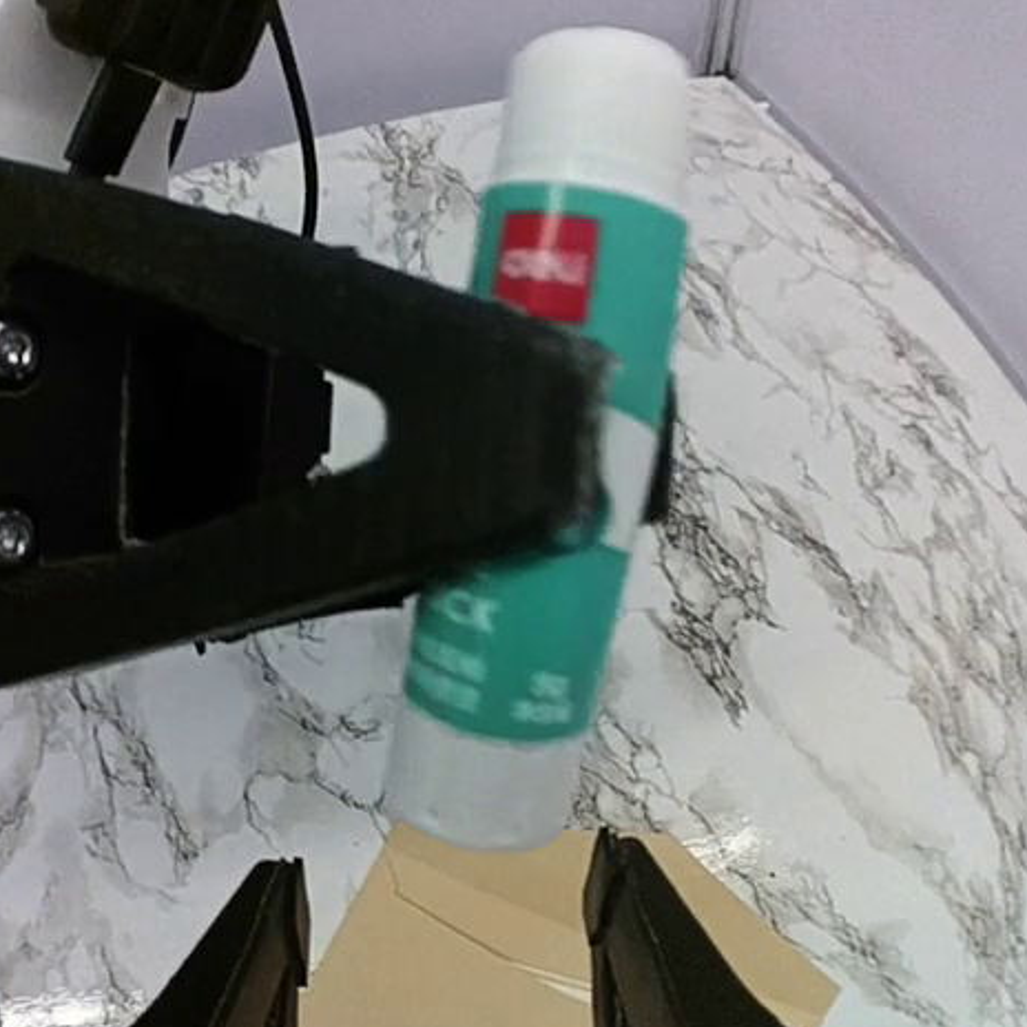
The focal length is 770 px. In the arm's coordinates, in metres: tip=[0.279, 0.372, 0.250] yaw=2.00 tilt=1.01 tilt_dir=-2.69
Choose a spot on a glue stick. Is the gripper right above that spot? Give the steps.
Glue stick: pixel (583, 233)
Where the gripper would land: (428, 894)
Error right in the image ≈ 0.014 m
Error up in the image ≈ 0.043 m
Image right, in the arm's axes = (cos(yaw), sin(yaw)) = (cos(2.00), sin(2.00)) = (-0.416, 0.909)
Image up, in the arm's axes = (-sin(yaw), cos(yaw)) = (-0.909, -0.416)
Move = error right × image right + error up × image up = 0.014 × (-0.416, 0.909) + 0.043 × (-0.909, -0.416) = (-0.045, -0.005) m
Goal = tip + move = (0.279, 0.372) + (-0.045, -0.005) = (0.234, 0.367) m
Distance to move = √((-0.045)² + (-0.005)²) = 0.045 m
Lined up (within 0.02 m)? 0.045 ≥ 0.02, so no
